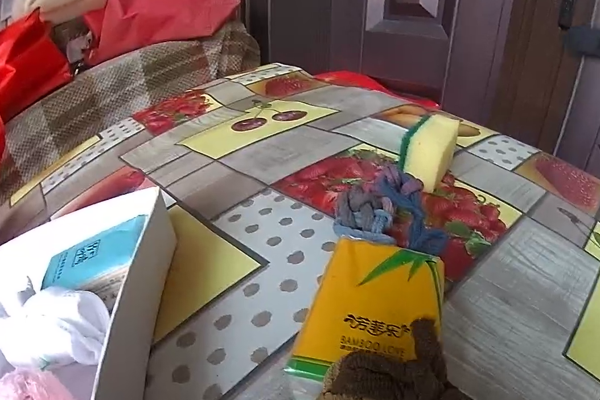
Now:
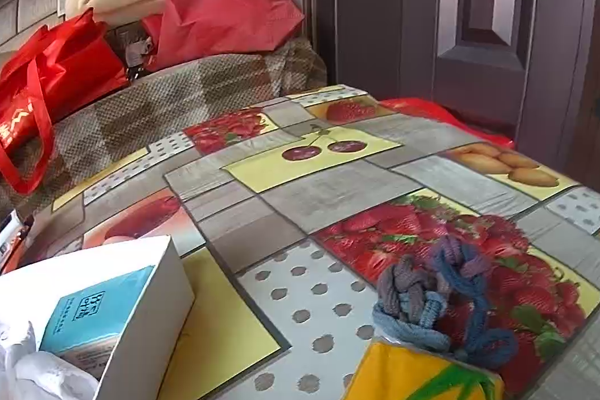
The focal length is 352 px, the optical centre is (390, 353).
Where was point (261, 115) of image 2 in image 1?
[205, 96]
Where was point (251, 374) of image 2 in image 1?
[239, 286]
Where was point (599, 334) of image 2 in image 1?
[520, 238]
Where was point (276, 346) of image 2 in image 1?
[257, 264]
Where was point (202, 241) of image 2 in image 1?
[173, 200]
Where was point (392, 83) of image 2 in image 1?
[323, 59]
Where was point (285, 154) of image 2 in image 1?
[234, 127]
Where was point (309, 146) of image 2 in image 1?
[255, 118]
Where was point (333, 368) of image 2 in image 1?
[306, 273]
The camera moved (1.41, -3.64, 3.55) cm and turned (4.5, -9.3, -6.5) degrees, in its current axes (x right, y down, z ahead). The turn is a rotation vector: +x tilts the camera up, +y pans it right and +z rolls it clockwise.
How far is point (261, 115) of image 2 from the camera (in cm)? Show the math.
Match in image 1: (205, 96)
Lens distortion: too large to triangulate
Depth: about 36.5 cm
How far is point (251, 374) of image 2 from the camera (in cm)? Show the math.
Match in image 1: (239, 286)
Lens distortion: too large to triangulate
Depth: about 14.2 cm
